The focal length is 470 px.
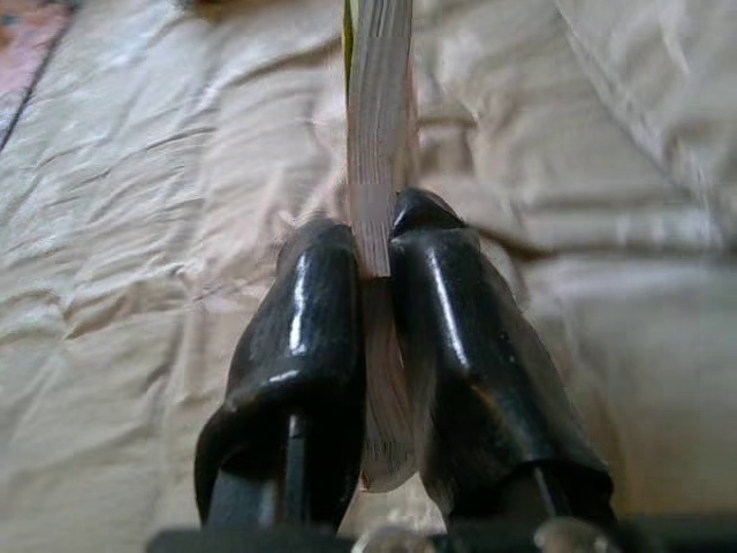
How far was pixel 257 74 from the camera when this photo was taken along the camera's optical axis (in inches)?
23.93

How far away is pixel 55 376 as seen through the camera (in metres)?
0.41

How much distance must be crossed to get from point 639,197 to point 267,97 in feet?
1.43

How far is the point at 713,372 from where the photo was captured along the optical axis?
0.751 feet

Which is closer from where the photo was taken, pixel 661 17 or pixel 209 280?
pixel 661 17

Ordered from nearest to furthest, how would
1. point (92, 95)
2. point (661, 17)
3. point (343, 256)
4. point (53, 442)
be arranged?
point (343, 256) < point (661, 17) < point (53, 442) < point (92, 95)

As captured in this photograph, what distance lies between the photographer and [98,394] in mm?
377

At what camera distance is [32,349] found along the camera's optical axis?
43.7cm

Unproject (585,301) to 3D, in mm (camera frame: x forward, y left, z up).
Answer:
(274, -133, -17)

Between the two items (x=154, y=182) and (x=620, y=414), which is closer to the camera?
(x=620, y=414)

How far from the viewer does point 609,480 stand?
0.07m

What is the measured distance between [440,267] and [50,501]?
39.2 centimetres

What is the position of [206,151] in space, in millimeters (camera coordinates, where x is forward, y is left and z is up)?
(547, 188, 144)

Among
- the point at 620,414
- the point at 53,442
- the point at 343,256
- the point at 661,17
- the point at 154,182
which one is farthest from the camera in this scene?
the point at 154,182

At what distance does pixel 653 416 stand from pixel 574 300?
76mm

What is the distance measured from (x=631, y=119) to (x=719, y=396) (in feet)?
0.66

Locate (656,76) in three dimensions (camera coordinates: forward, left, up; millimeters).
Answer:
(295, -190, 127)

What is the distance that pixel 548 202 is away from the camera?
327mm

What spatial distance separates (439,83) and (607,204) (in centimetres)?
23.9

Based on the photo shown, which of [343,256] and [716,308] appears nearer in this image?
[343,256]

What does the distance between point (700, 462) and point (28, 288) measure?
600 millimetres

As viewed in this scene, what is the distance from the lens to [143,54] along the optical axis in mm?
786

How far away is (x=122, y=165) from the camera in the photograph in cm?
59.3
